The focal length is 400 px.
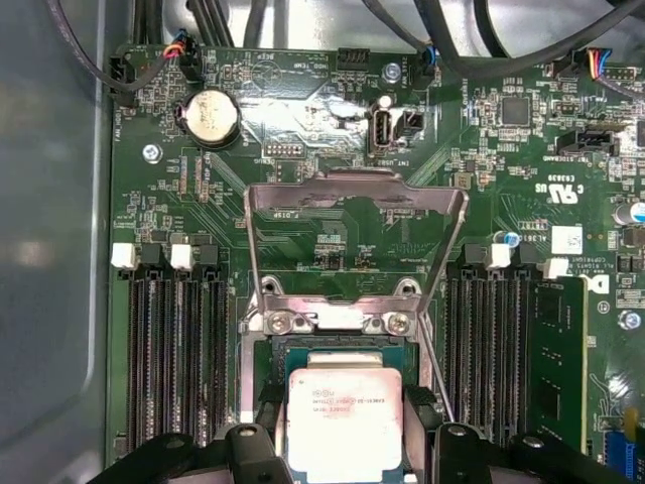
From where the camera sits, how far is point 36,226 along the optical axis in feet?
0.39

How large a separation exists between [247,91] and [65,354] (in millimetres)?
118

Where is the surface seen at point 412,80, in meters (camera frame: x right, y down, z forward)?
(0.038, -0.069, 0.163)

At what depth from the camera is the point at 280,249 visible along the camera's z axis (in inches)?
6.31

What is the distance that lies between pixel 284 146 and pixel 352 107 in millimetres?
32

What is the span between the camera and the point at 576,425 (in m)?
0.13

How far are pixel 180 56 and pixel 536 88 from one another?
0.14 m

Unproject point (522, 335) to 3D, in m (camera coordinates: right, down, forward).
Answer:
(0.081, 0.035, 0.159)

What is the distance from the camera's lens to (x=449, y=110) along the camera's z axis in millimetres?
164

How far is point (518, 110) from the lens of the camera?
0.540 ft

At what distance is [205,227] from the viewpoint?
159 millimetres

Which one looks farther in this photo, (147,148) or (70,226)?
(147,148)

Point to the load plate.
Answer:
(356, 191)

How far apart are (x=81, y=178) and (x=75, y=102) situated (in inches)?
1.04

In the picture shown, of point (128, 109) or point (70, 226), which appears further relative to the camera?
point (128, 109)

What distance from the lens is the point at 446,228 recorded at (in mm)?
165

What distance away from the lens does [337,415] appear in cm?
14.9
